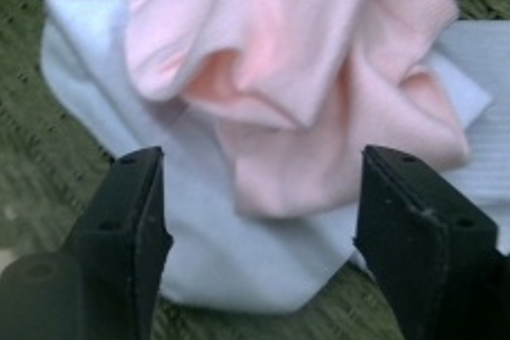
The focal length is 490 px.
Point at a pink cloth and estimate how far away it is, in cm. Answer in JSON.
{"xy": [290, 12], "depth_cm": 14.5}
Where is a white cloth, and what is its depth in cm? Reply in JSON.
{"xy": [248, 264], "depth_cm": 18.6}
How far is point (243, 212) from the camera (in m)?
0.181
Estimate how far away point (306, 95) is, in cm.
13.9
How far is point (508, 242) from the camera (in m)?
0.175
